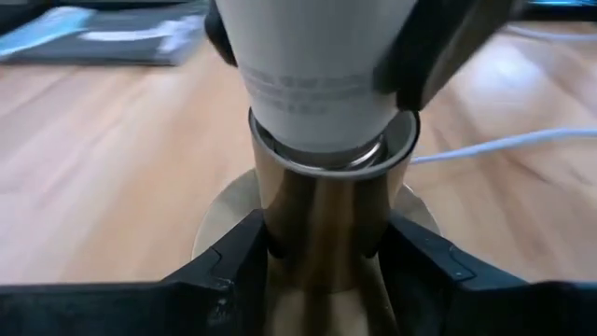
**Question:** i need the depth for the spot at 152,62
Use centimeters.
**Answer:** 28.7 cm

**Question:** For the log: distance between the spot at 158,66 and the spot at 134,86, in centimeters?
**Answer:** 3.9 cm

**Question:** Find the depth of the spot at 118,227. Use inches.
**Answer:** 5.9 in

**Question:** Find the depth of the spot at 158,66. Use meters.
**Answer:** 0.286 m

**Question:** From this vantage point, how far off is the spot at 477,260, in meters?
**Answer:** 0.068 m

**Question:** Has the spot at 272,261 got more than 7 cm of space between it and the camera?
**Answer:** Yep

